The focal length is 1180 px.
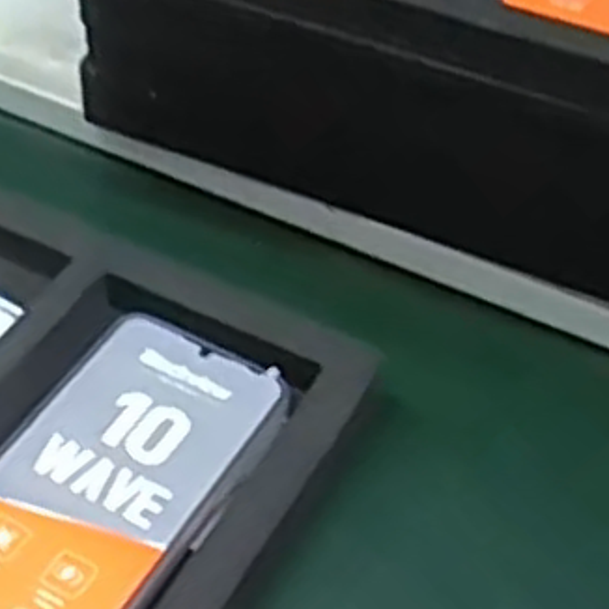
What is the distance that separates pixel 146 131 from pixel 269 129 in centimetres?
6.5

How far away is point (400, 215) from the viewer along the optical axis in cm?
52.5

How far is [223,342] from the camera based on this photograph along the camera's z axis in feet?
1.539

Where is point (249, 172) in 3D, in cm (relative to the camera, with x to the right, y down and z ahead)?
(-2.5, -5.9, 53.9)

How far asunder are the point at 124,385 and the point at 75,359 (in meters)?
0.022

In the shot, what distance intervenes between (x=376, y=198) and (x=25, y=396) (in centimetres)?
17.8

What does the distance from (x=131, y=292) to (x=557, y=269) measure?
181 millimetres

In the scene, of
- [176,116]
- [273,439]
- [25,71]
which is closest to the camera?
[273,439]

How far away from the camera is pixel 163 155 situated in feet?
1.830

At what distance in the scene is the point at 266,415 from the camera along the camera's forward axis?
1.454 feet

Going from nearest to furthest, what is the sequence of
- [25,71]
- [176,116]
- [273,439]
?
[273,439], [176,116], [25,71]

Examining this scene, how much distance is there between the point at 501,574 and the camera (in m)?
0.429

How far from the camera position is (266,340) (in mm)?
469

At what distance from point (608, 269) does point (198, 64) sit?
19.1 centimetres

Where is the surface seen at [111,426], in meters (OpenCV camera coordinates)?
(-0.072, 0.046, 0.437)

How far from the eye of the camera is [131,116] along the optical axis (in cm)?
54.1

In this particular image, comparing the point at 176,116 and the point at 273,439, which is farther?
the point at 176,116

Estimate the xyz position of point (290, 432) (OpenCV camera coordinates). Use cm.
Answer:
(-0.5, 4.8, 43.5)

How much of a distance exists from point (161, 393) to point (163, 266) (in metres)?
0.065

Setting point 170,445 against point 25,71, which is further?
point 25,71

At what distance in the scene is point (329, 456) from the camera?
0.432 metres

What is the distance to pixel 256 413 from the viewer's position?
444 millimetres

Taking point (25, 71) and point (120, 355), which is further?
point (25, 71)
